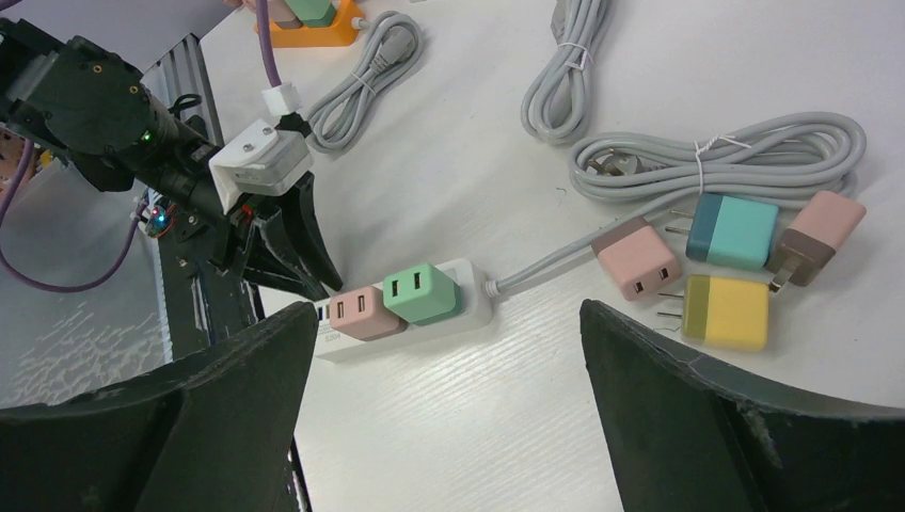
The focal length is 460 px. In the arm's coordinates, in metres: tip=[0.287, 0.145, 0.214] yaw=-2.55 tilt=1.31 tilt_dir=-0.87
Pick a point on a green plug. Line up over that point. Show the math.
Green plug: pixel (423, 293)
Where the gripper would land: (561, 387)
Error right in the image ≈ -0.072 m
Error up in the image ≈ 0.054 m
Image right, in the arm's axes = (cos(yaw), sin(yaw)) = (cos(-2.55), sin(-2.55)) = (-0.830, -0.558)
Image up, in the arm's axes = (-sin(yaw), cos(yaw)) = (0.558, -0.830)
Move = error right × image right + error up × image up = -0.072 × (-0.830, -0.558) + 0.054 × (0.558, -0.830) = (0.090, -0.005) m
New position = tip + move = (0.287, 0.145) + (0.090, -0.005) = (0.377, 0.140) m
Distance to move = √(0.090² + (-0.005)²) = 0.090 m
Lined up before moving (within 0.02 m)? 0.090 ≥ 0.02, so no
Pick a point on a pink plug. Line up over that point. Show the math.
Pink plug: pixel (819, 232)
Where the gripper would land: (561, 387)
Error right in the image ≈ 0.161 m
Error up in the image ≈ 0.071 m
Image right, in the arm's axes = (cos(yaw), sin(yaw)) = (cos(-2.55), sin(-2.55)) = (-0.830, -0.558)
Image up, in the arm's axes = (-sin(yaw), cos(yaw)) = (0.558, -0.830)
Move = error right × image right + error up × image up = 0.161 × (-0.830, -0.558) + 0.071 × (0.558, -0.830) = (-0.094, -0.149) m
New position = tip + move = (0.287, 0.145) + (-0.094, -0.149) = (0.193, -0.004) m
Distance to move = √((-0.094)² + (-0.149)²) = 0.176 m
Lined up before moving (within 0.02 m)? 0.176 ≥ 0.02, so no
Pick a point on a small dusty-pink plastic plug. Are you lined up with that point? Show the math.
Small dusty-pink plastic plug: pixel (639, 261)
Where the gripper would land: (561, 387)
Error right in the image ≈ 0.064 m
Error up in the image ≈ 0.072 m
Image right, in the arm's axes = (cos(yaw), sin(yaw)) = (cos(-2.55), sin(-2.55)) = (-0.830, -0.558)
Image up, in the arm's axes = (-sin(yaw), cos(yaw)) = (0.558, -0.830)
Move = error right × image right + error up × image up = 0.064 × (-0.830, -0.558) + 0.072 × (0.558, -0.830) = (-0.013, -0.095) m
New position = tip + move = (0.287, 0.145) + (-0.013, -0.095) = (0.274, 0.050) m
Distance to move = √((-0.013)² + (-0.095)²) = 0.096 m
Lined up (within 0.02 m)? 0.096 ≥ 0.02, so no
